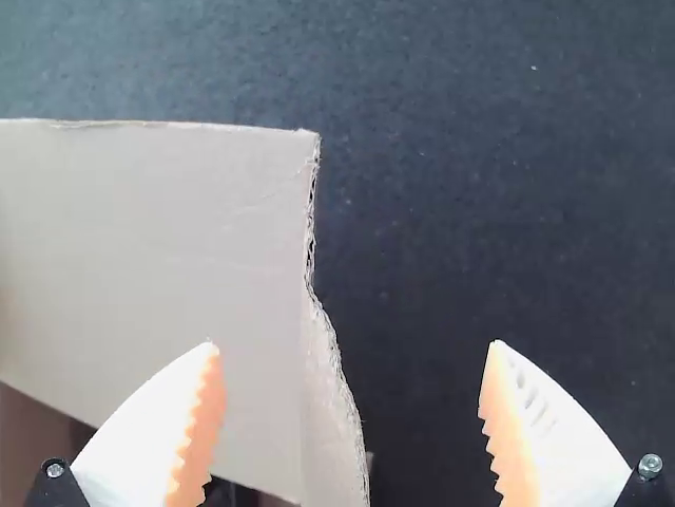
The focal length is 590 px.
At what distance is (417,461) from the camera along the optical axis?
0.267 metres

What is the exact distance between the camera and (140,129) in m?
0.155

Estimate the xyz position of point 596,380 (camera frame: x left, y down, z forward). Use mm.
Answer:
(-121, 55, 251)

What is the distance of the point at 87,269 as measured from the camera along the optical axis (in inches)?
7.12

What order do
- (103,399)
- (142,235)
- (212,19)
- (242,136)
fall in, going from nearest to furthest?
(242,136) < (142,235) < (103,399) < (212,19)

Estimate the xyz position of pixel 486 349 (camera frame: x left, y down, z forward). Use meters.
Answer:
(-0.067, 0.039, 0.266)

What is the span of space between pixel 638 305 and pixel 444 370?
0.103m

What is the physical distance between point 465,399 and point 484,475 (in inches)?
1.58

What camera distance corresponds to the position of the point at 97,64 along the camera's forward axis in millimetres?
343

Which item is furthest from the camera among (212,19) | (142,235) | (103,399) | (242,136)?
(212,19)

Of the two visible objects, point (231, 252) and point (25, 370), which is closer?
point (231, 252)

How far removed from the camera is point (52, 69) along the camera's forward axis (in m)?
0.355

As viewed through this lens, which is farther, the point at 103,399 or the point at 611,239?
the point at 611,239

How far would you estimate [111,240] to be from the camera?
173 millimetres

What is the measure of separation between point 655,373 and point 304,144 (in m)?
0.210

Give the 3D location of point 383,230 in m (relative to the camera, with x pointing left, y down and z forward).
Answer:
(-0.019, -0.017, 0.285)

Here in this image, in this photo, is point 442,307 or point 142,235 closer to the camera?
point 142,235

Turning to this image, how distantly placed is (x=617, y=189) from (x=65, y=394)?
0.271 metres

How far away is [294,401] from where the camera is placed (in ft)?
0.566

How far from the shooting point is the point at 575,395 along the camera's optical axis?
0.253 meters

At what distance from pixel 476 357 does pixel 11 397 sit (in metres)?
0.233

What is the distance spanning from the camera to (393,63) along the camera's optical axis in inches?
11.58
